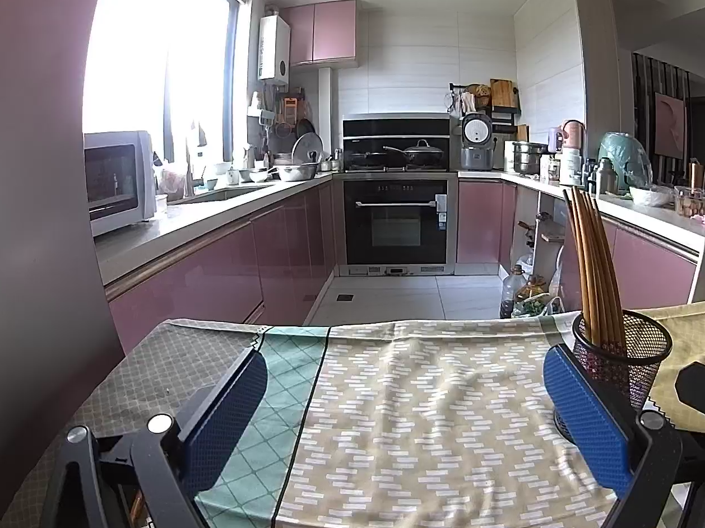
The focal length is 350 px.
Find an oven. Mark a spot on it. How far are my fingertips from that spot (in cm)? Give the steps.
Where the fingertips would meet: at (404, 342), depth ~ 13.1 cm
Oven: at (399, 217), depth ~ 252.9 cm
Ahead = object depth - fingertip depth = 252.9 - 13.1 = 239.8 cm
Right of the fingertips ~ -4.1 cm
Down from the fingertips ~ -28.9 cm
Total distance = sqrt(ahead**2 + right**2 + down**2) = sqrt(239.8**2 + (-4.1)**2 + (-28.9)**2) = 241.6 cm
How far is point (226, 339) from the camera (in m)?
0.39
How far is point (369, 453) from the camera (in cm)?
24.3
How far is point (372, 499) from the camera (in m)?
0.20
